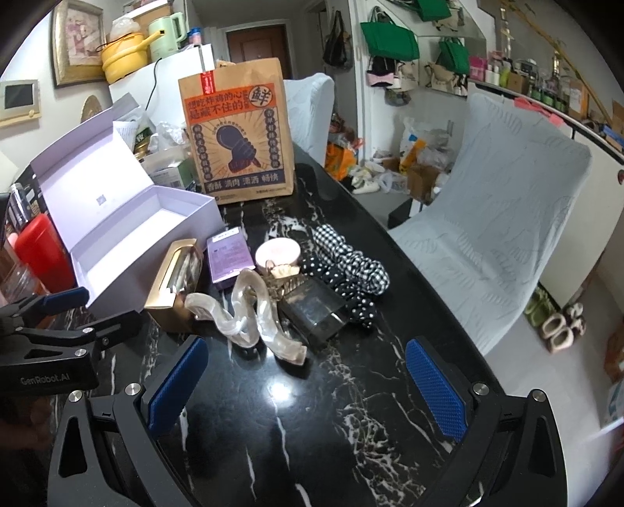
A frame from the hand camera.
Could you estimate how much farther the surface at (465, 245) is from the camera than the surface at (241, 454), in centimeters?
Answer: 45.6 cm
